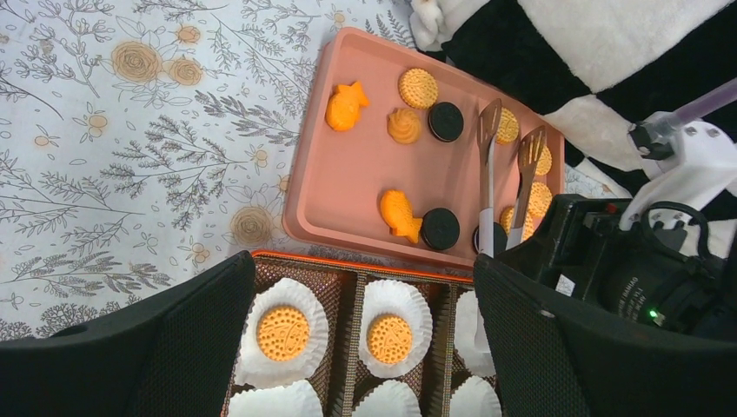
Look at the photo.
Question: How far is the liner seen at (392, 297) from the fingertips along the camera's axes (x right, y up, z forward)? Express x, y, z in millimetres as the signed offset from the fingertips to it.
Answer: (26, -71, 245)

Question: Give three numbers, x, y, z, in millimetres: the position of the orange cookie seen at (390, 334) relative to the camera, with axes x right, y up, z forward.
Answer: (21, -123, 379)

